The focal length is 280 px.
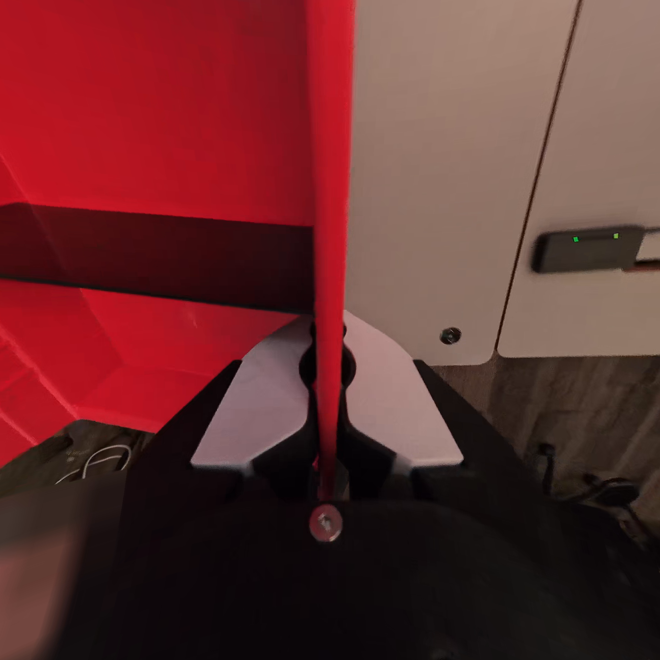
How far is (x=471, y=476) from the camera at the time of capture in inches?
2.41

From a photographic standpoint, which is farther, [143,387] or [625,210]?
[625,210]

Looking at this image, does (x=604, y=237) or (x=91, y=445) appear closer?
(x=604, y=237)

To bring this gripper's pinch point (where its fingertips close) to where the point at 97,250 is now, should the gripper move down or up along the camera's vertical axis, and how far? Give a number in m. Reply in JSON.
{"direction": "up", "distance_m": 0.027}

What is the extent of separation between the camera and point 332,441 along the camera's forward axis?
0.283ft

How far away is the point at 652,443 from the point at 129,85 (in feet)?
7.634

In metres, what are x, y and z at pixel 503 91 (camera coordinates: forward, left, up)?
(0.320, -0.200, 0.276)

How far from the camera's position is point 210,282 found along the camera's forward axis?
0.100m

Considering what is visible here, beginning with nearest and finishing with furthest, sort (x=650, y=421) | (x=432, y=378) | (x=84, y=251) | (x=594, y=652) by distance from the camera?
(x=594, y=652)
(x=432, y=378)
(x=84, y=251)
(x=650, y=421)

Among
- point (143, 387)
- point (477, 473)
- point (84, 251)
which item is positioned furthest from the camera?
point (143, 387)

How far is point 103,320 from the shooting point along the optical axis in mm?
199

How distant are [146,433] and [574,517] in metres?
1.684

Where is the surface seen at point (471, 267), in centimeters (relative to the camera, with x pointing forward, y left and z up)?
(41.9, -21.4, 9.4)

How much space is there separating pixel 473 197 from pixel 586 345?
354 mm

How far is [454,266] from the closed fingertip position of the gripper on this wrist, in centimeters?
34.7

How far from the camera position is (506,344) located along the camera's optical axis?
1.663 ft

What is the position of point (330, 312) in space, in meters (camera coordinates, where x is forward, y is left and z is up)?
(0.066, 0.000, 0.004)

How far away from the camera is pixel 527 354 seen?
20.12 inches

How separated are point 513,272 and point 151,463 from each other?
0.515 meters

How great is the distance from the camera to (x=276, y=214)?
133 mm

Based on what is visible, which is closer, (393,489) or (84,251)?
(393,489)

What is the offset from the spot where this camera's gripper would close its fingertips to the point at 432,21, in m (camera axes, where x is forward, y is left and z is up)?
(0.152, -0.111, 0.324)

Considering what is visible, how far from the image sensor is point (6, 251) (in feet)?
0.385

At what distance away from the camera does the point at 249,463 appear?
0.209 feet

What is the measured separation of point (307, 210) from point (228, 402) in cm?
9.3

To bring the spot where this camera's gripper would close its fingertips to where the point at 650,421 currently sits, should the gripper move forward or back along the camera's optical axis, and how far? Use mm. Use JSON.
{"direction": "forward", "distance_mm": 1242}

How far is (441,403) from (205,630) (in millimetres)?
67
